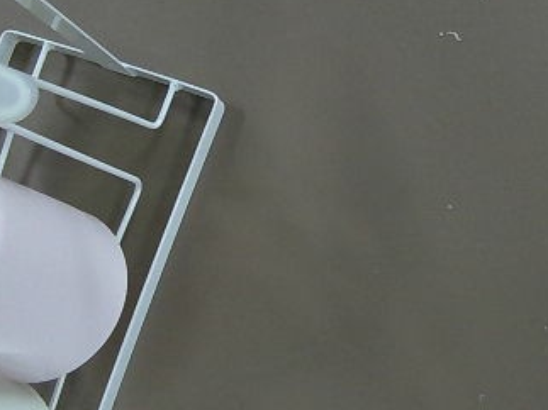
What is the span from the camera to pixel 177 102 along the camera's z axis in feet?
1.425

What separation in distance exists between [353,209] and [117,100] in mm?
144

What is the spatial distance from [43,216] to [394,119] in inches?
7.51

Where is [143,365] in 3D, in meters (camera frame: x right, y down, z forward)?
(-0.067, 0.083, 0.415)

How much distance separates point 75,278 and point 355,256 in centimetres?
14.9

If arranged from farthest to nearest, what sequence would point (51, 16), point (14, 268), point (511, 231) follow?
point (511, 231), point (51, 16), point (14, 268)

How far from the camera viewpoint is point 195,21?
442 millimetres

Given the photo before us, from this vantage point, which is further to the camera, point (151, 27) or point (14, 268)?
point (151, 27)

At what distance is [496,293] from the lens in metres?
0.384

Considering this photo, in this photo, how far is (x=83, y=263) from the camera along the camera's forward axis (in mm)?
315

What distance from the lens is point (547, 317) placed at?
378 millimetres

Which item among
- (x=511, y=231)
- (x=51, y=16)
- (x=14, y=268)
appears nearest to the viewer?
(x=14, y=268)

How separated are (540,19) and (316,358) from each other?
0.211 m

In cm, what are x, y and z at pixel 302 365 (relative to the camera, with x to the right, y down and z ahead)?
(1.5, 8.1, 39.8)

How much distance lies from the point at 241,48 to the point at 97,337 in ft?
0.604

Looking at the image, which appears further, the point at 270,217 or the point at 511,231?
the point at 270,217

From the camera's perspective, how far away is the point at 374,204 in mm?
404

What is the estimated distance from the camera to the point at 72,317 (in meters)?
0.311

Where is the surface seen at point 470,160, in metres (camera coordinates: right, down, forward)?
(0.101, -0.023, 0.398)

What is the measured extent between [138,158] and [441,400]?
204 millimetres

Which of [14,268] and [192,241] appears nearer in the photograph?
[14,268]

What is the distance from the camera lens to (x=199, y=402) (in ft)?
1.332

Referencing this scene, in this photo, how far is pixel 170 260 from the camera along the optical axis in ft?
1.384
